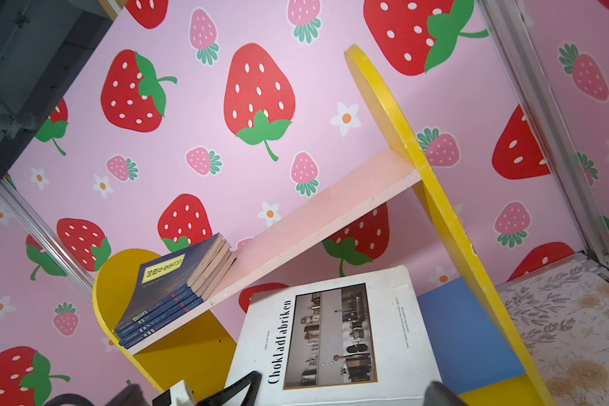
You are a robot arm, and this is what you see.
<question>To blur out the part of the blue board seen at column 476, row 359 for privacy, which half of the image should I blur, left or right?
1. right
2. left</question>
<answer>1</answer>
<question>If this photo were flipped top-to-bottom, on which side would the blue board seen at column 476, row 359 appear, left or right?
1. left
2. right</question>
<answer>2</answer>
